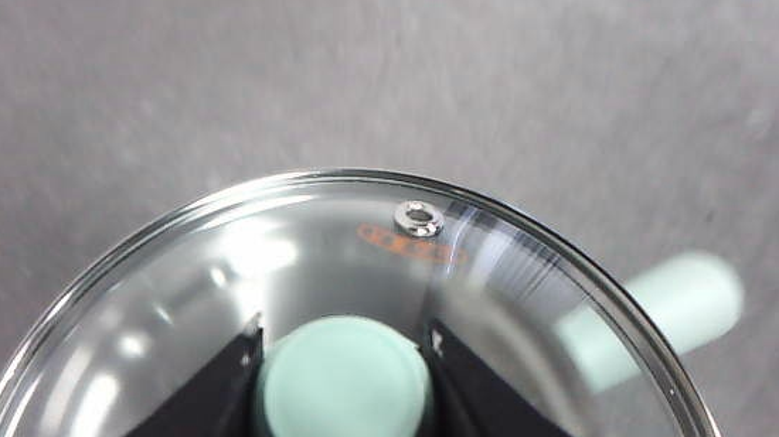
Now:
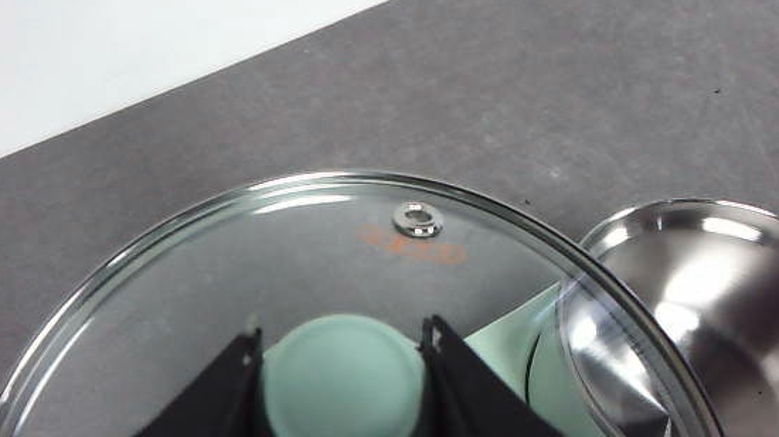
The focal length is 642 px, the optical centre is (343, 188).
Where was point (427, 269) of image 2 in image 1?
moved
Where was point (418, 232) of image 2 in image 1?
moved
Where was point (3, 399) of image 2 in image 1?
moved
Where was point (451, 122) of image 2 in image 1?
[76, 140]
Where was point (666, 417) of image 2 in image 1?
moved
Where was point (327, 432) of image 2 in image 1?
moved
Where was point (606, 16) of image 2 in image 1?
out of view
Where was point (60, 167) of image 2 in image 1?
out of view
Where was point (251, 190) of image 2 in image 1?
moved
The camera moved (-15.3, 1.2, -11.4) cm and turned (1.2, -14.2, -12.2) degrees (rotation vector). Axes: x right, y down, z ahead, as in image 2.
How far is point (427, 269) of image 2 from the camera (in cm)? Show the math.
Same point in image 1: it moved, so can't triangulate
Depth by eye ≈ 16.5 cm
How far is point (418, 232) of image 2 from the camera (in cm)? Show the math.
Same point in image 1: it moved, so can't triangulate
Depth by eye ≈ 17.1 cm
